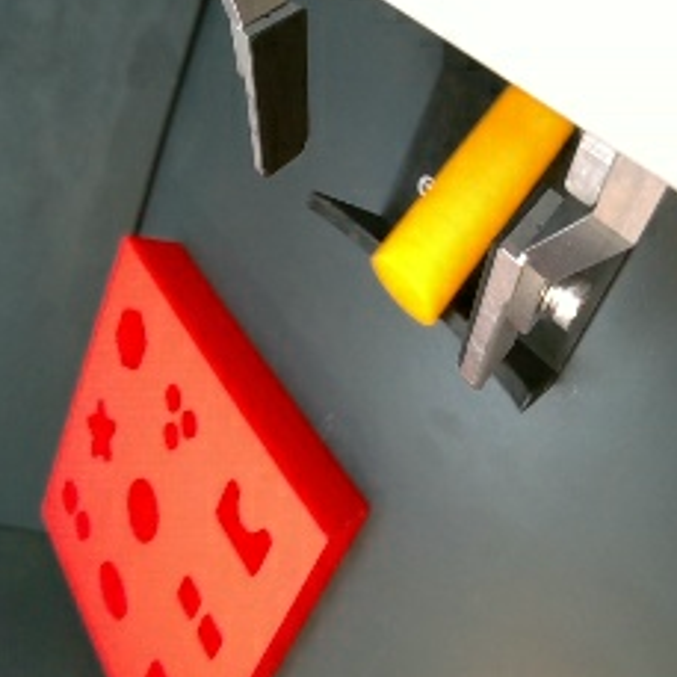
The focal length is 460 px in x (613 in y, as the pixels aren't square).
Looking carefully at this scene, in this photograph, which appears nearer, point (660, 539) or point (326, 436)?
point (660, 539)

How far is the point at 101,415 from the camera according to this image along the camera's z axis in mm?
376

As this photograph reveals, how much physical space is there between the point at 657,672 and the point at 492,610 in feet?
0.247

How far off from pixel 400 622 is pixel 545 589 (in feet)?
0.294

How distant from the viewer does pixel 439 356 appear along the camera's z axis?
26.7cm

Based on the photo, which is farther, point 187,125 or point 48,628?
point 48,628

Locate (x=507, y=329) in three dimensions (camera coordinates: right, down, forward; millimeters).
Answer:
(45, -2, 124)

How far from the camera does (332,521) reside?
0.863ft

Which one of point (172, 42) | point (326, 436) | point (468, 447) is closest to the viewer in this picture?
point (468, 447)

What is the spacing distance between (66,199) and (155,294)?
136 mm

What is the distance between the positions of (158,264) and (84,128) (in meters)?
0.117

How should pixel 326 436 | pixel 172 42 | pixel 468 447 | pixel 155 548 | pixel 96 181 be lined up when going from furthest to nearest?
pixel 96 181 → pixel 172 42 → pixel 155 548 → pixel 326 436 → pixel 468 447

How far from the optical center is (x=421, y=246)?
189 millimetres

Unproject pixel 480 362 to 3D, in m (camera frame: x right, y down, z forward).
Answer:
(0.041, 0.005, 0.132)

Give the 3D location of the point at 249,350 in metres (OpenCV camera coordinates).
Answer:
(-0.064, 0.006, 0.337)

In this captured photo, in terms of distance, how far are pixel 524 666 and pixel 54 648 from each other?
0.432 meters

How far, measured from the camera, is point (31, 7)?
0.338 metres

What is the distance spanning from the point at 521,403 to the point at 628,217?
91 mm

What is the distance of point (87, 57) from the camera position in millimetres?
355

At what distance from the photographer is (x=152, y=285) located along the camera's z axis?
12.92 inches

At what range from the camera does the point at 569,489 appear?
0.759ft

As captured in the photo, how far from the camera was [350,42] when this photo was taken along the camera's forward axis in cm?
29.3
